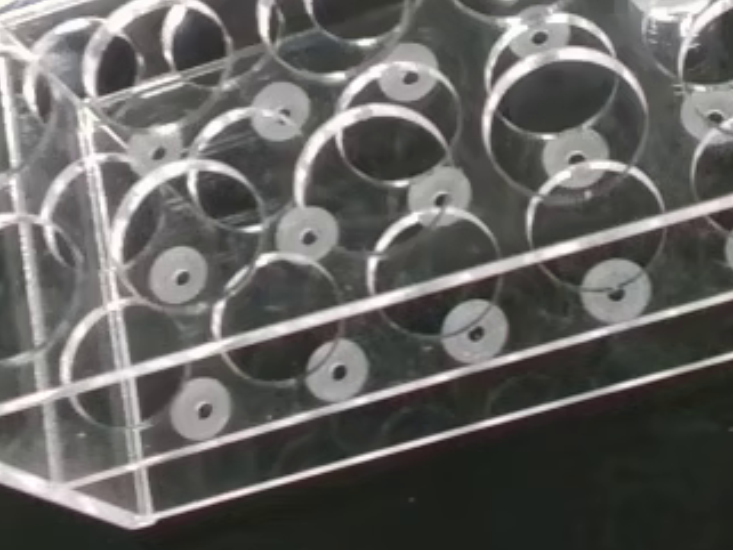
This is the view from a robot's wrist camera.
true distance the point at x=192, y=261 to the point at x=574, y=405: 0.069 m
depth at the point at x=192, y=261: 0.239 m
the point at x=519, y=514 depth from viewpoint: 0.223 m
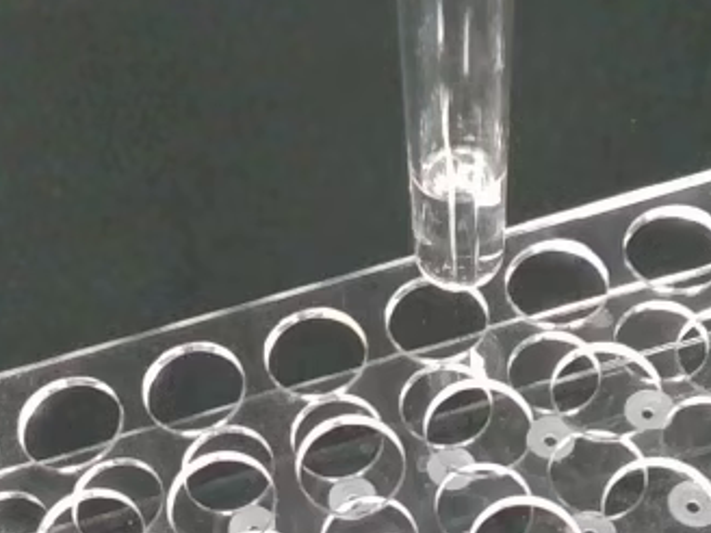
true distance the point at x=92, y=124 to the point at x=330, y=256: 0.088 m
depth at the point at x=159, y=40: 0.402 m
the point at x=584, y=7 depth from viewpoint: 0.392 m
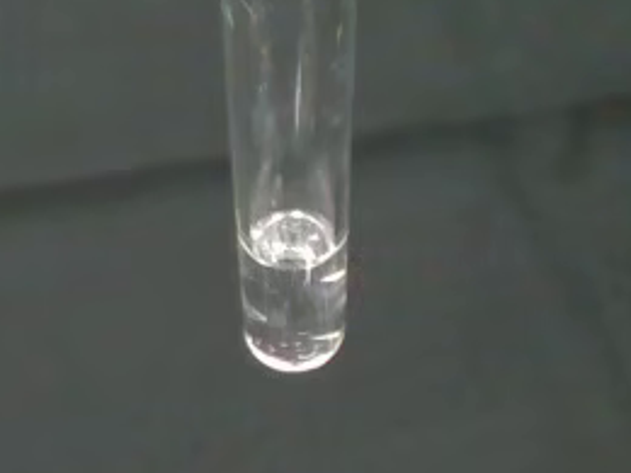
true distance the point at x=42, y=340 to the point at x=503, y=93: 0.189 m
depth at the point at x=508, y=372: 0.438 m
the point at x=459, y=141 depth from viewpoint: 0.510 m
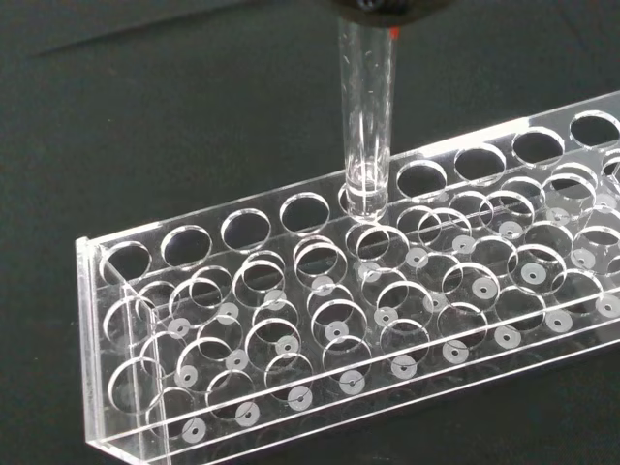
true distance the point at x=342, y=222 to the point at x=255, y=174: 0.110 m
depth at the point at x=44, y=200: 0.343 m
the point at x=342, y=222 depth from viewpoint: 0.238 m
